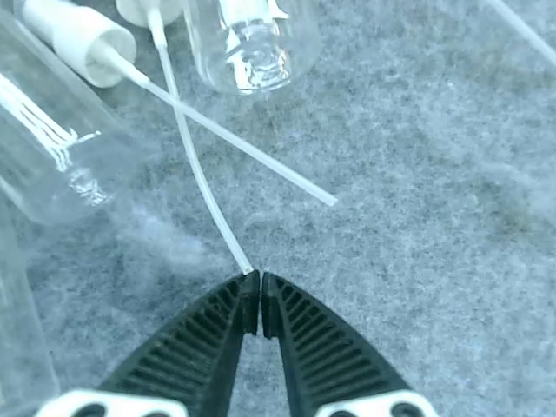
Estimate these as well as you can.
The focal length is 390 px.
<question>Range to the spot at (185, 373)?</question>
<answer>Approximately 84 millimetres.</answer>
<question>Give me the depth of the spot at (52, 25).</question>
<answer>Close to 136 millimetres.</answer>
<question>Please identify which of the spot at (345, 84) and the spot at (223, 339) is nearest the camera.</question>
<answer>The spot at (223, 339) is nearer the lens.</answer>
